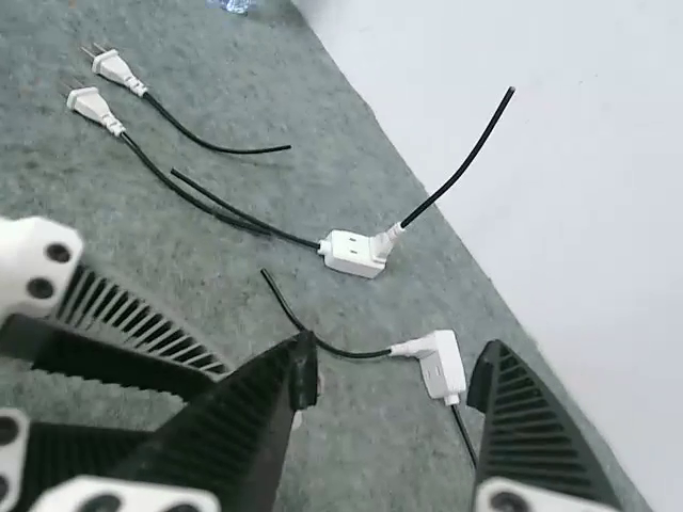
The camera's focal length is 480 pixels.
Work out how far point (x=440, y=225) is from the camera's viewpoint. 50.2 centimeters
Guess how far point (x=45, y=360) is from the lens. 11.6 centimeters
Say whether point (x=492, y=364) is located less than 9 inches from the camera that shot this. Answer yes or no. yes
